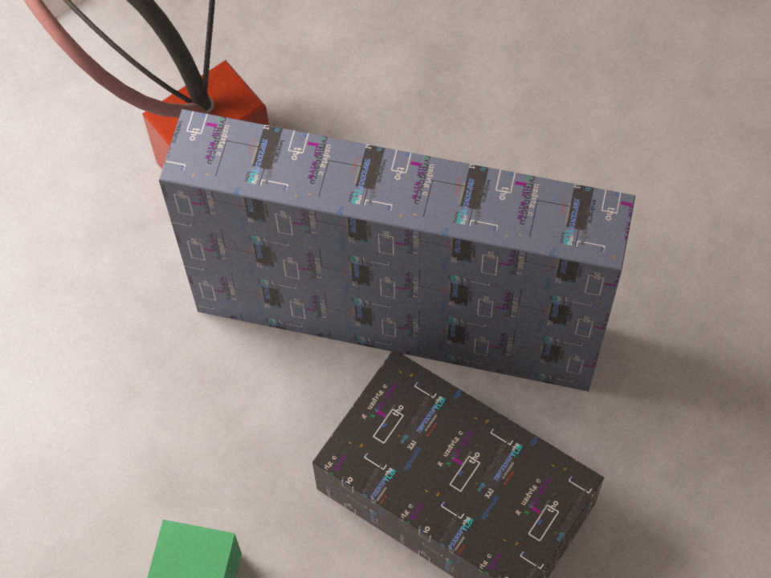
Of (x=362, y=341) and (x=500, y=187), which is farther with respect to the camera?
(x=362, y=341)

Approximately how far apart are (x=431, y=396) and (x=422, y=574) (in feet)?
0.41

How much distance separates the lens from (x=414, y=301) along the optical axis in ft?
3.62

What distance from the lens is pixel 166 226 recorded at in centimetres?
124.1

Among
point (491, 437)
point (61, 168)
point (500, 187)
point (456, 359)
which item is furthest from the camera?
point (61, 168)

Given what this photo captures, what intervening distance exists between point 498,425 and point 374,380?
9.1 centimetres

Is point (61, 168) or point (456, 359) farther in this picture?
point (61, 168)

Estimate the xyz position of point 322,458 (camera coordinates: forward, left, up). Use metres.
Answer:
(1.095, 0.043, -0.115)

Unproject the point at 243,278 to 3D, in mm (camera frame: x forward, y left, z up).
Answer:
(1134, 100, 7)

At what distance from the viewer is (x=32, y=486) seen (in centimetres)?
115.5

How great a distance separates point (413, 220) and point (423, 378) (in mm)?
153

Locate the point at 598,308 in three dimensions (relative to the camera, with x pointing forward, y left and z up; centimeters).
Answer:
(104.8, -13.8, -1.3)

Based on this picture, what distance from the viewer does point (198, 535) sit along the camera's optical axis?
1.09m

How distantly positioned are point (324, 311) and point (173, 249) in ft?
0.49

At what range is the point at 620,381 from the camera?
3.876ft

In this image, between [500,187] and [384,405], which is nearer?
[500,187]

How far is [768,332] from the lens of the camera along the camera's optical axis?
119.6 cm

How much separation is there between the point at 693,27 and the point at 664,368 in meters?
0.30

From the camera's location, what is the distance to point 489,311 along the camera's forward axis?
1089 mm

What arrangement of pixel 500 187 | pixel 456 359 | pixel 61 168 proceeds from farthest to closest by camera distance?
pixel 61 168 → pixel 456 359 → pixel 500 187

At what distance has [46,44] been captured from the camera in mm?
1313

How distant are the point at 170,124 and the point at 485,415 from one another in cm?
31.8

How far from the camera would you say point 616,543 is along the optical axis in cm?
113.0
